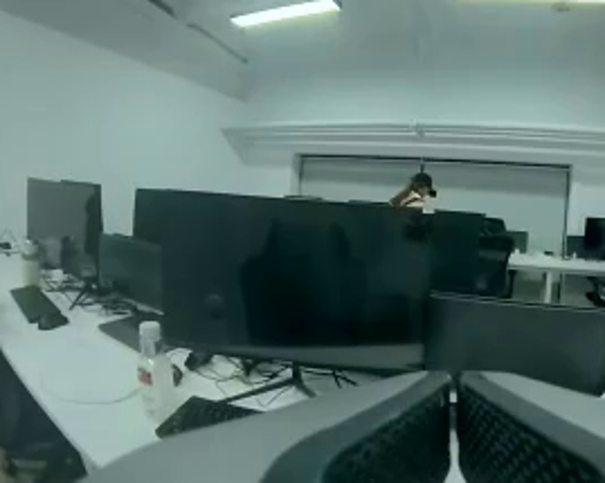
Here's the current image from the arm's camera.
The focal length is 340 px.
Q1. Is it the surface at column 241, row 174 or the surface at column 592, row 129 that's farther from the camera?
A1. the surface at column 241, row 174

Q2. So how far away from us is the surface at column 423, row 356 in this picture?
A2. approx. 0.70 metres

Q3. What's the depth of the surface at column 567, row 43 in this frame?
A3. approx. 2.41 metres

Q4. What distance separates the surface at column 567, row 43 from the surface at column 423, row 356?
A4. approx. 3.76 metres

Q5. Compute the depth of the surface at column 257, row 232 in camera coordinates.
A5. approx. 0.77 metres

